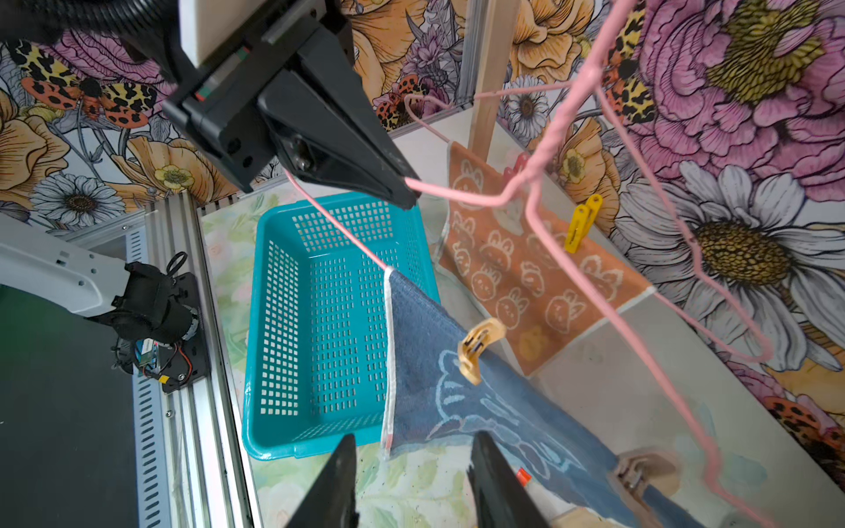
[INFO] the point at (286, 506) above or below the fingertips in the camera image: below
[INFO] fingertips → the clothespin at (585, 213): 25 centimeters
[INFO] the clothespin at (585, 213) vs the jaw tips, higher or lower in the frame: higher
